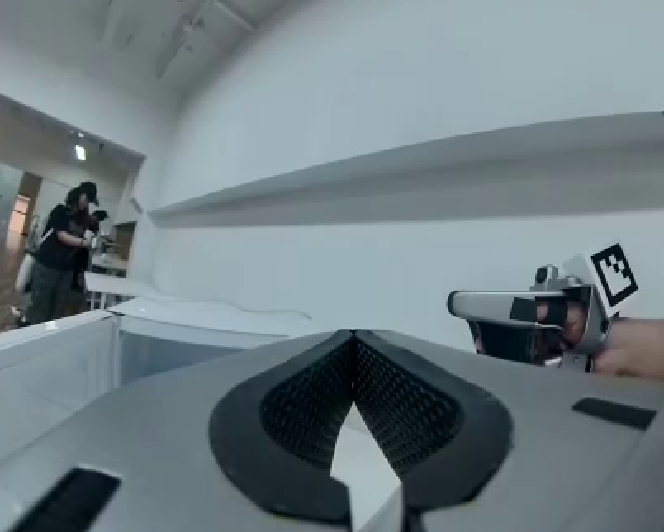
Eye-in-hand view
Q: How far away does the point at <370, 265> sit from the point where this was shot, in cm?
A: 78.2 centimeters.
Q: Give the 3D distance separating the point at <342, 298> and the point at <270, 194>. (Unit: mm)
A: 652 millimeters.
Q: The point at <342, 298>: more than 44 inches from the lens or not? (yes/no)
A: No.
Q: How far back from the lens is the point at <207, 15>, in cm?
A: 139.7 centimeters.
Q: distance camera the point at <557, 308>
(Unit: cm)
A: 17.3 centimeters.
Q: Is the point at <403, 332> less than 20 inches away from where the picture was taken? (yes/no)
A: No.
